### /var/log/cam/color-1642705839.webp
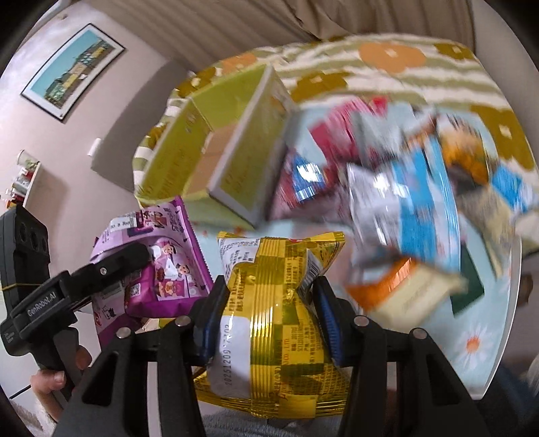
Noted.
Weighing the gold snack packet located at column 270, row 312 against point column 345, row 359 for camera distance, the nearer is point column 345, row 359.
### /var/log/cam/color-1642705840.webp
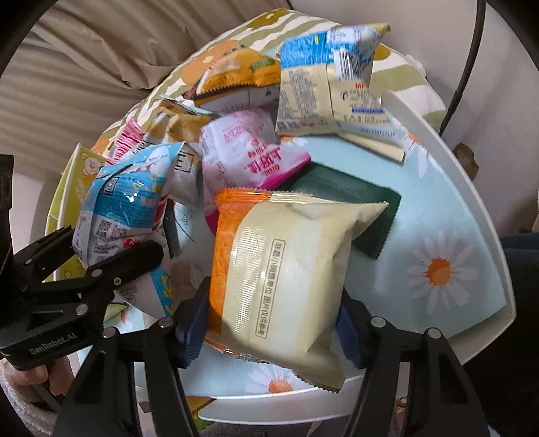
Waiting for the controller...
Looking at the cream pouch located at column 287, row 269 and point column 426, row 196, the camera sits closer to the cream pouch located at column 287, row 269.
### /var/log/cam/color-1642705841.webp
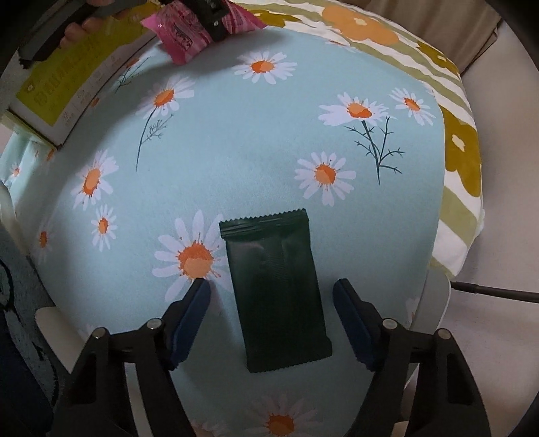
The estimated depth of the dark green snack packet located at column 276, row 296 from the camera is 108 mm.
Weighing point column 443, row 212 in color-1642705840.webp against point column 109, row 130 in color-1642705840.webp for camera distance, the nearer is point column 443, row 212 in color-1642705840.webp.
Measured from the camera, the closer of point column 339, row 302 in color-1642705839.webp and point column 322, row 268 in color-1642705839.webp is point column 339, row 302 in color-1642705839.webp.
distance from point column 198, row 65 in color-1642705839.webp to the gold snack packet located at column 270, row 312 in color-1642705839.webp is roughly 1793 mm
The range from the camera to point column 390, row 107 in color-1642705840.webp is 121 mm.
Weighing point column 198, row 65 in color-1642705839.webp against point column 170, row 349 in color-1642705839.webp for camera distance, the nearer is point column 170, row 349 in color-1642705839.webp.
